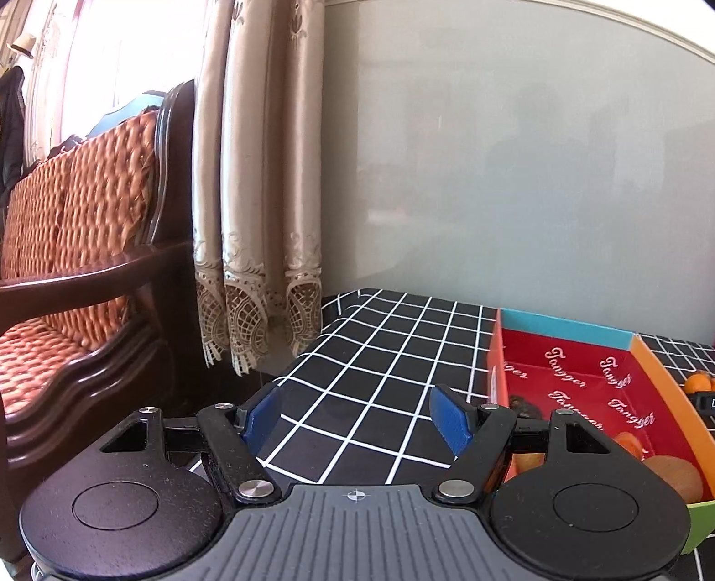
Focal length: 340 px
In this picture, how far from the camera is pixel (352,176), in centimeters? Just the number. 55.3
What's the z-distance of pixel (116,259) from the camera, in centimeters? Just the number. 45.4
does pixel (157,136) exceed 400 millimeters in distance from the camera yes
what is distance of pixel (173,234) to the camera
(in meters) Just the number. 0.548
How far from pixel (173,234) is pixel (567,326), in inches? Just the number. 24.3
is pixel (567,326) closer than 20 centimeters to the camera no
